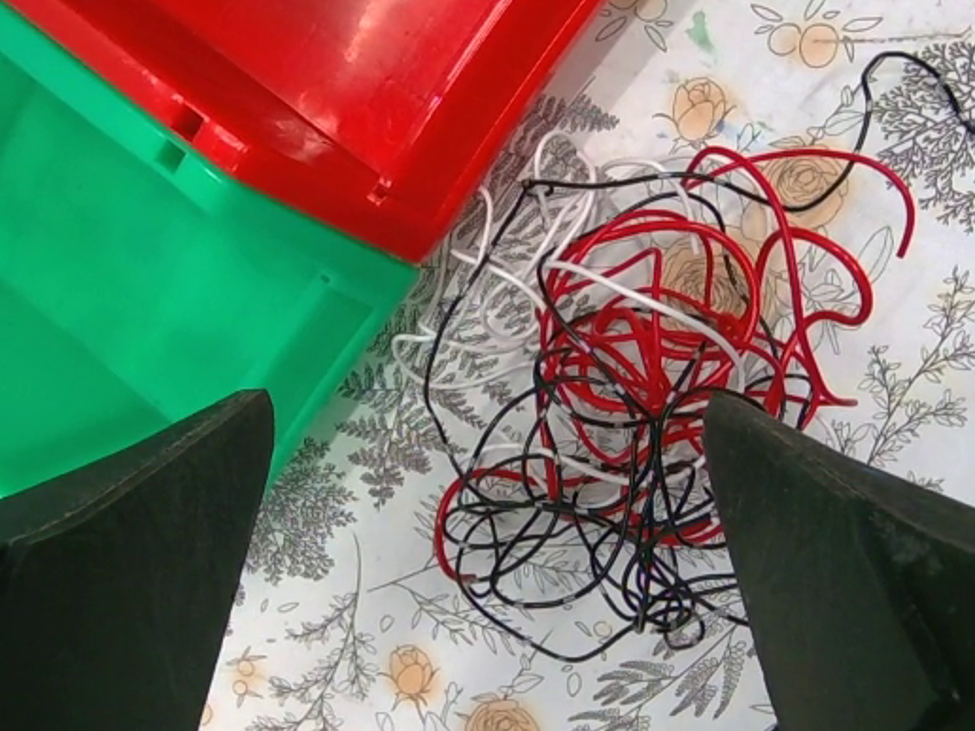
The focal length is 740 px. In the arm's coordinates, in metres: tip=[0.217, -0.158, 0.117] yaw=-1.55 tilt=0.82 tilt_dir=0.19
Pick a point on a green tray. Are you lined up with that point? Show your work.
Green tray: pixel (101, 286)
Spot straight below the gripper: (540, 362)
Error right in the image ≈ -0.168 m
Error up in the image ≈ 0.022 m
Image right, in the arm's axes = (cos(yaw), sin(yaw)) = (cos(-1.55), sin(-1.55)) = (0.021, -1.000)
Image up, in the arm's axes = (-sin(yaw), cos(yaw)) = (1.000, 0.021)
Move = error right × image right + error up × image up = -0.168 × (0.021, -1.000) + 0.022 × (1.000, 0.021) = (0.018, 0.168) m
New position = tip + move = (0.217, -0.158) + (0.018, 0.168) = (0.235, 0.010) m
Length of the move = √(0.018² + 0.168²) = 0.169 m
Lined up (within 0.02 m)? 0.169 ≥ 0.02, so no
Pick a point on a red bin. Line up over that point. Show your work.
Red bin: pixel (344, 27)
Spot straight below the gripper: (540, 362)
Error right in the image ≈ -0.068 m
Error up in the image ≈ 0.109 m
Image right, in the arm's axes = (cos(yaw), sin(yaw)) = (cos(-1.55), sin(-1.55)) = (0.021, -1.000)
Image up, in the arm's axes = (-sin(yaw), cos(yaw)) = (1.000, 0.021)
Move = error right × image right + error up × image up = -0.068 × (0.021, -1.000) + 0.109 × (1.000, 0.021) = (0.108, 0.070) m
New position = tip + move = (0.217, -0.158) + (0.108, 0.070) = (0.325, -0.088) m
Length of the move = √(0.108² + 0.070²) = 0.129 m
Lined up before the move (within 0.02 m)? 0.129 ≥ 0.02, so no
